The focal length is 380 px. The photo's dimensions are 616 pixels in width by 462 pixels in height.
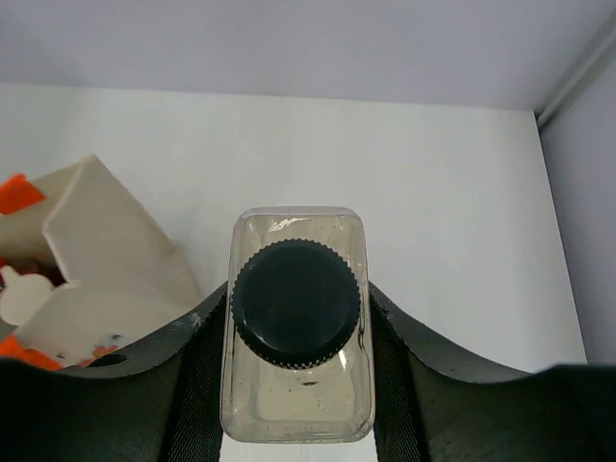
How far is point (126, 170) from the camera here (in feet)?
2.097

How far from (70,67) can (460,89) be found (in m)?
0.689

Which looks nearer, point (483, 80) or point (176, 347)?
point (176, 347)

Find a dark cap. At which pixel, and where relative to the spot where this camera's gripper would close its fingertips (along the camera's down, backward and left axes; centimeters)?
[296,328], offset (0.5, 4.9, -0.1)

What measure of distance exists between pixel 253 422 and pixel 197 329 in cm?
4.1

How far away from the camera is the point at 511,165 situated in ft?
2.105

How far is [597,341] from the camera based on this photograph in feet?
1.732

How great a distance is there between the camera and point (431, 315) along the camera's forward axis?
540 millimetres

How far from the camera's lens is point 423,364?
72 mm

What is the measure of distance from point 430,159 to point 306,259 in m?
0.595

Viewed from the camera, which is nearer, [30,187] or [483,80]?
[30,187]

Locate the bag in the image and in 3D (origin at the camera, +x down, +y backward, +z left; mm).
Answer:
(91, 250), at (15, -353, 204)

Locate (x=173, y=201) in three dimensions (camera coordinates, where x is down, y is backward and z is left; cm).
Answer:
(-5.3, -61.4, 21.9)

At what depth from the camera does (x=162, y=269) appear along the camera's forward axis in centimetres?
48.9

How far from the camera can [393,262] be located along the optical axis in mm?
571

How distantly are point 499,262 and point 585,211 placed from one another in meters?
0.155

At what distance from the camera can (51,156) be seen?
0.652 metres

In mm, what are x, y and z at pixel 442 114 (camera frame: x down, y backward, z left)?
(-220, -686, -246)

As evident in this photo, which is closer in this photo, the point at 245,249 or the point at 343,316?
the point at 343,316
